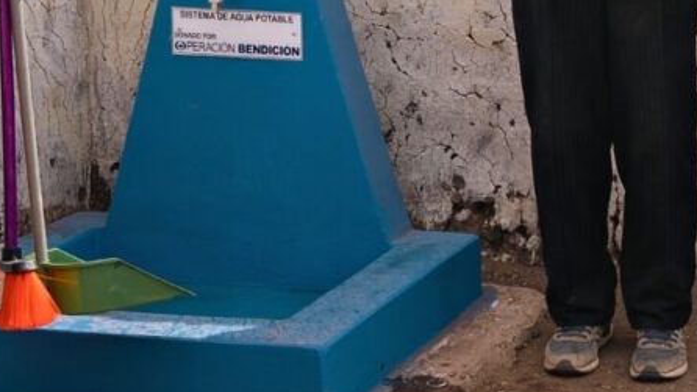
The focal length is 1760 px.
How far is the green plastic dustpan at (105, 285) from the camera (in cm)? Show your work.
Opposite edges: (38, 271), (192, 294)
Physical span ~ 35.6 cm
Apparent span = sqrt((192 - 38)**2 + (294 - 271)**2) = 156 px
Distance from the camera = focal length * physical span / apparent span = 1760 * 35.6 / 156 = 401.6 cm
